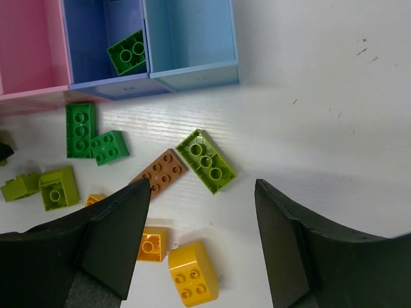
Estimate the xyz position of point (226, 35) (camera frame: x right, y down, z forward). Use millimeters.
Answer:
(16, -125, 268)

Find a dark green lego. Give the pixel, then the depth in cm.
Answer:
(126,52), 26.4 cm

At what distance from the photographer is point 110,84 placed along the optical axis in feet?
0.71

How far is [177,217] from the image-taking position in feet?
0.95

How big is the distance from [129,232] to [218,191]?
15.1cm

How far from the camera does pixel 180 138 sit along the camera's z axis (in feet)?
0.93

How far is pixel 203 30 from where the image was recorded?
0.889 ft

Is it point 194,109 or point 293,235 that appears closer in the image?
point 293,235

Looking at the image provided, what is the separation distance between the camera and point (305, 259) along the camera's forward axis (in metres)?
0.07

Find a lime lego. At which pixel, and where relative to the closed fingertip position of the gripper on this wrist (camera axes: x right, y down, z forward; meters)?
(205, 161), offset (0.000, -0.010, 0.115)

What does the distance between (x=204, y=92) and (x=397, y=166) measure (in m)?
0.21

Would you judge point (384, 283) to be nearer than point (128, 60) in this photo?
Yes

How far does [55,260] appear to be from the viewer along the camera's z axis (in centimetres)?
6.0

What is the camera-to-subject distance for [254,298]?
0.918 feet

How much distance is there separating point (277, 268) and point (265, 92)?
204 millimetres

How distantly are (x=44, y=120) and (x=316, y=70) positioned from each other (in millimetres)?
321

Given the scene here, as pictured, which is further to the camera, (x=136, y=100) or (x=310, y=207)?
(x=136, y=100)

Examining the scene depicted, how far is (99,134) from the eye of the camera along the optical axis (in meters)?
0.30

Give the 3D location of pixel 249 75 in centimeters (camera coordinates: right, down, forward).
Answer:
(4.0, -8.1, 26.9)
